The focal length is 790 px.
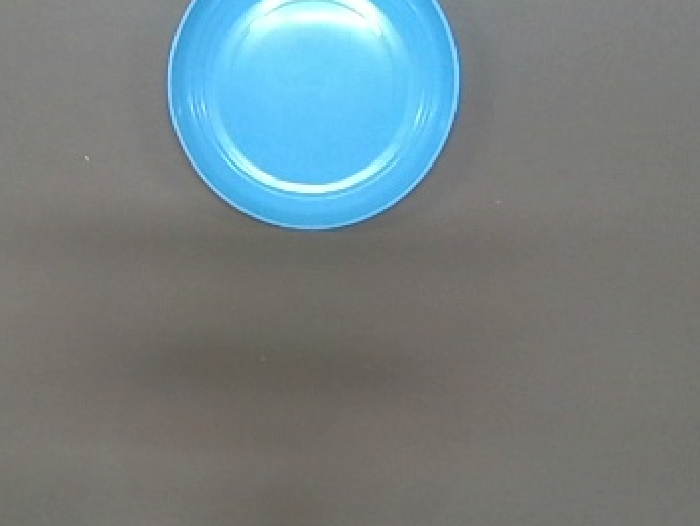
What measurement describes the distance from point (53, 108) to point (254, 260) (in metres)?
0.183

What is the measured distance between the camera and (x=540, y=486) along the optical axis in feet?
2.134

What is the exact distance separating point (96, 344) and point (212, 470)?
13.9cm

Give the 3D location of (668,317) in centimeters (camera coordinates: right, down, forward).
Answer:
(23.8, 4.2, 62.2)

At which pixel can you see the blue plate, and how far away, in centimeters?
[313,84], 55.4 centimeters

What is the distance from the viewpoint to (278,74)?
550mm

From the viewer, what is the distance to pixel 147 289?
0.587 metres

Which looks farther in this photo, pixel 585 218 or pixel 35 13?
pixel 585 218

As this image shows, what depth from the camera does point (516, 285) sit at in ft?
1.991

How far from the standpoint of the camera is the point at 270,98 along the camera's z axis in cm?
55.4

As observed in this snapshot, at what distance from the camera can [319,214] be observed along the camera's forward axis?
0.562m

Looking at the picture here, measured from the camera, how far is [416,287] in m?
0.602

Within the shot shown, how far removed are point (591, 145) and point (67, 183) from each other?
38.0cm

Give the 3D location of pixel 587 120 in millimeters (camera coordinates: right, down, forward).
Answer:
(166, -100, 579)

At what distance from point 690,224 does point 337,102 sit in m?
0.274

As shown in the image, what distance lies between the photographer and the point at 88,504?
62.9cm

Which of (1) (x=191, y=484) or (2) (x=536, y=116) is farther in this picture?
(1) (x=191, y=484)

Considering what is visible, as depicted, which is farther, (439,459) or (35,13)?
(439,459)
